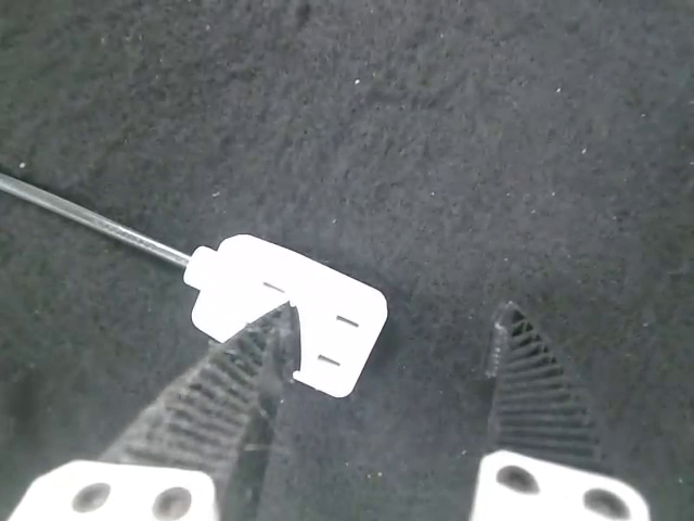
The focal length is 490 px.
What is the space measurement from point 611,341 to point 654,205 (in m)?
0.042

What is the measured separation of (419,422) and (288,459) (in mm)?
42

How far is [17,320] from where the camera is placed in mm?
153

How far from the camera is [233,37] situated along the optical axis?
145mm

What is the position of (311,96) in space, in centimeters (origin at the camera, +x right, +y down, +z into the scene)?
(-0.9, -4.6, 14.5)

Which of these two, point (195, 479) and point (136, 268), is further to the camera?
point (136, 268)

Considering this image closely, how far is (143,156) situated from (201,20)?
0.143ft

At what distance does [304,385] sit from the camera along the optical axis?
15.1 cm

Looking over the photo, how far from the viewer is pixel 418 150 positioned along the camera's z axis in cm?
14.5

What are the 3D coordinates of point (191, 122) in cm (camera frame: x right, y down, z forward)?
(-4.4, -3.9, 14.7)

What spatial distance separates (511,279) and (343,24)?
0.294 ft

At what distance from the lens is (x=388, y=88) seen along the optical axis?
0.474 ft

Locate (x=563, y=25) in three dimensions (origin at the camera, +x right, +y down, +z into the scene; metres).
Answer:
(0.064, -0.065, 0.142)

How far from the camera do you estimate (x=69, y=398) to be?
6.04 inches

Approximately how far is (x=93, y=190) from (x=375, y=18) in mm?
98

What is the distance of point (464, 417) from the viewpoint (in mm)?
149

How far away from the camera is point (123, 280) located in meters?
0.151

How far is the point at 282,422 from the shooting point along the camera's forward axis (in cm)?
15.2

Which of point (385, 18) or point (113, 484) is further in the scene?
point (385, 18)

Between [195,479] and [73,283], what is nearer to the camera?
[195,479]
